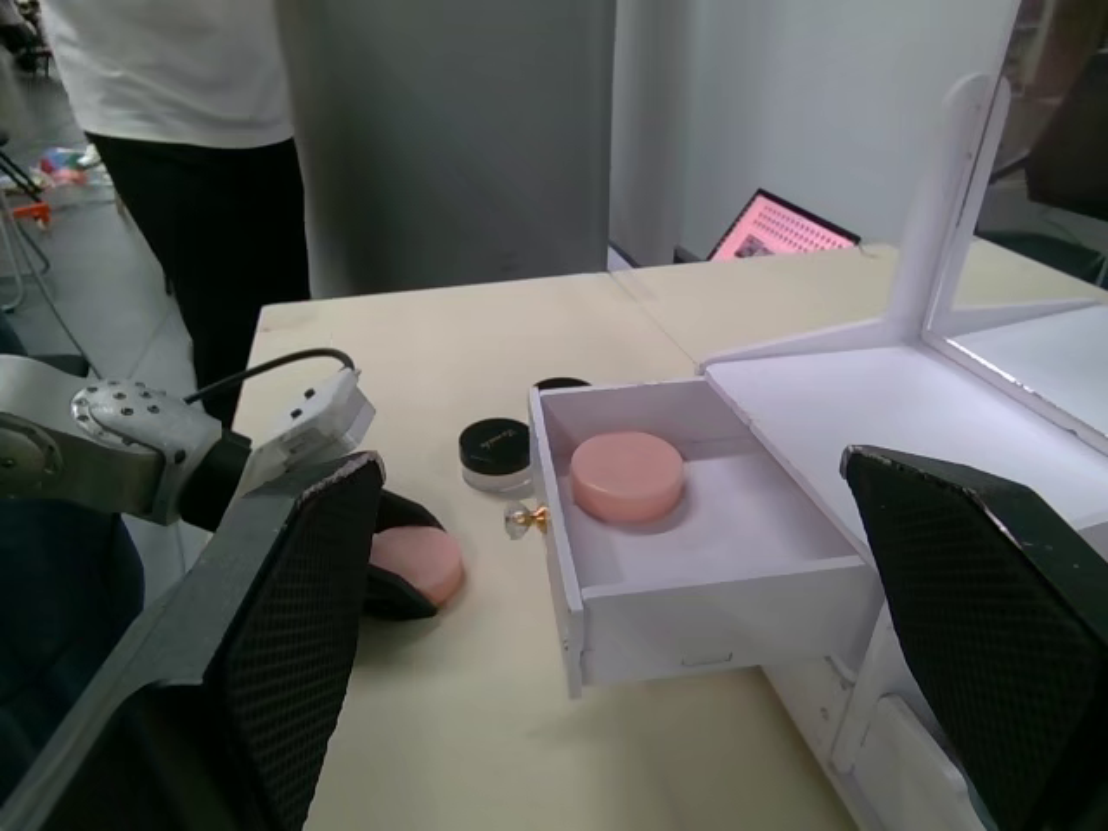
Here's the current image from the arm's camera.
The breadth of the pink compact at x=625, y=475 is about 2 inches.
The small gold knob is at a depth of 11 inches.
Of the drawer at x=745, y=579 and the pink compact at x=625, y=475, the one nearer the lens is the drawer.
